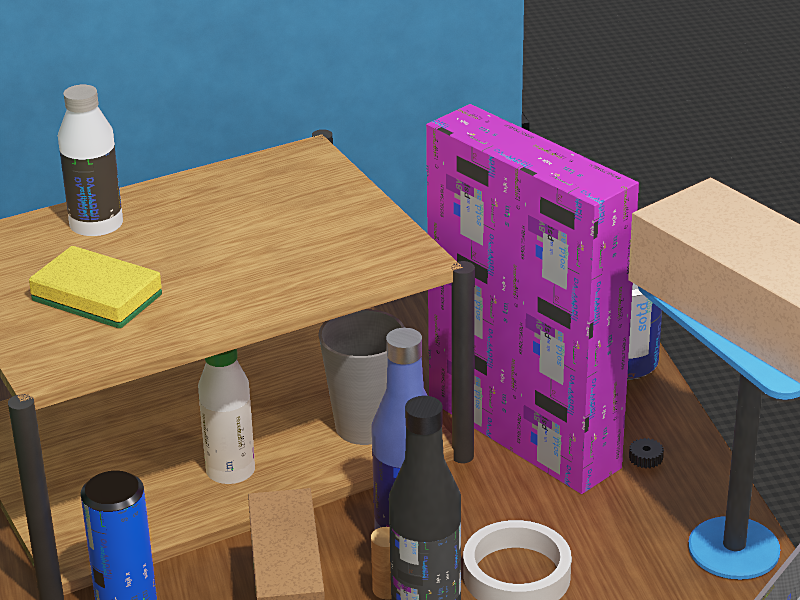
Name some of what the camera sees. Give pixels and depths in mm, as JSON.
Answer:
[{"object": "sponge", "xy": [95, 286], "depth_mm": 1662}, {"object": "box", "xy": [285, 546], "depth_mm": 1591}]

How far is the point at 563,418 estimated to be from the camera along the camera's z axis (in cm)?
176.4

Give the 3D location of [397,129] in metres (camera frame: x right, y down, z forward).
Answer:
(-0.003, -0.214, 2.386)

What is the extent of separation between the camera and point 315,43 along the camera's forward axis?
90.29 inches

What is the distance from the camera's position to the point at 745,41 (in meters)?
3.980

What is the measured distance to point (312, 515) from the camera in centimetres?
162.4

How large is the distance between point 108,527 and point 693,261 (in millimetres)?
531

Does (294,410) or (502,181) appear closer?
(502,181)

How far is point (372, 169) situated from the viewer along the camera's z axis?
7.899 feet

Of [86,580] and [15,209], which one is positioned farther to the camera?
[15,209]

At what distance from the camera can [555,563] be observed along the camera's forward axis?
1.707m

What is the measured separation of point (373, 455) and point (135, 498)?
21.3 cm

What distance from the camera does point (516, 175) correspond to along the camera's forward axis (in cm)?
167.7

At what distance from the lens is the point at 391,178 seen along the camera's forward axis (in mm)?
2422

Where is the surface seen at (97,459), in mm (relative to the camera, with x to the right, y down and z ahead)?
(-290, 153, 1827)

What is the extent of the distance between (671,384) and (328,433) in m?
0.357

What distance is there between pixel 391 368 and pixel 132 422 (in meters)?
0.374

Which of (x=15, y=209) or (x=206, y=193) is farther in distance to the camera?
(x=15, y=209)
